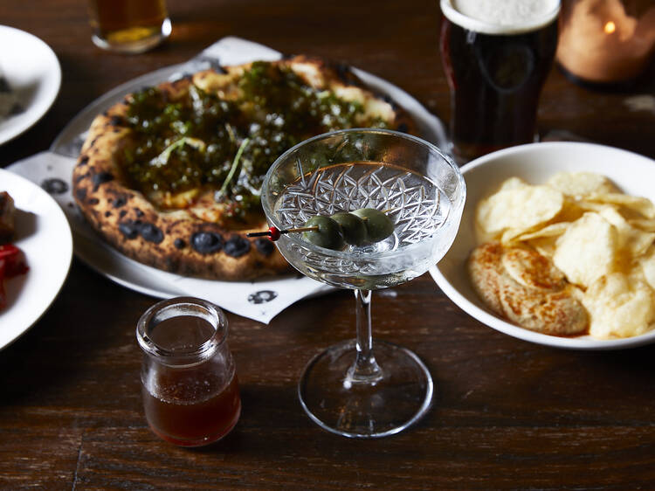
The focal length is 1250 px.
Physically, the small glass jar at x=187, y=372 is about eight centimetres in length.
In this photo, of the small glass jar at x=187, y=372 and the flatbread pizza at x=211, y=161, the more distant one is the flatbread pizza.
A string stretched from the flatbread pizza at x=211, y=161 to the charred pizza crust at x=185, y=224 would measure eight centimetres.
In reality, the small glass jar at x=187, y=372 is five centimetres wide.
Measured across, the flatbread pizza at x=211, y=161 comes to twenty-two centimetres.
